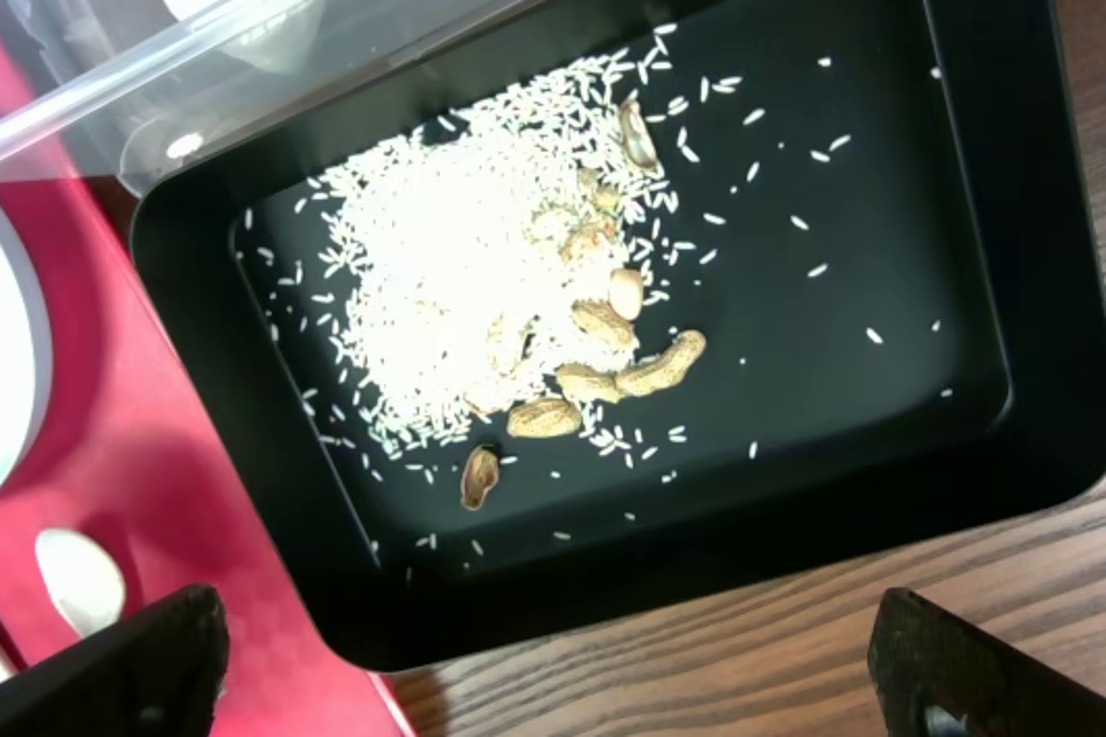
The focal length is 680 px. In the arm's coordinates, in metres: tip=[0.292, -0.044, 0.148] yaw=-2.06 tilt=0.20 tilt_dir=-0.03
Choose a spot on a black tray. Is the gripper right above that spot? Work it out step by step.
Black tray: at (943, 208)
Going straight down, the gripper lands at: (588, 367)
Error right in the picture ≈ 0.114 m
Error up in the picture ≈ 0.056 m
Picture right, in the arm's axes = (cos(yaw), sin(yaw)) = (cos(-2.06), sin(-2.06)) = (-0.470, -0.883)
Picture up, in the arm's axes = (-sin(yaw), cos(yaw)) = (0.883, -0.470)
Move = error right * picture right + error up * picture up = 0.114 * (-0.470, -0.883) + 0.056 * (0.883, -0.470) = (-0.004, -0.127) m
New position = tip + move = (0.292, -0.044) + (-0.004, -0.127) = (0.288, -0.171) m
Length of the move = sqrt((-0.004)^2 + (-0.127)^2) = 0.127 m
Lined up (within 0.02 m)? 0.127 >= 0.02, so no
